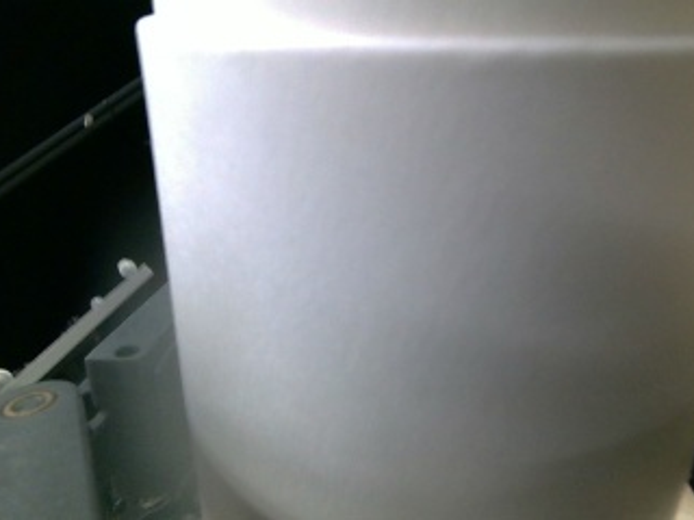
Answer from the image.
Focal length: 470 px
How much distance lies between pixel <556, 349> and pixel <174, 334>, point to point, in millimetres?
I'd say 56 millimetres.
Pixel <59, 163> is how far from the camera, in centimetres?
105.7 centimetres or so.
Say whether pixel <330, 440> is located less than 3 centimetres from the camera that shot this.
No
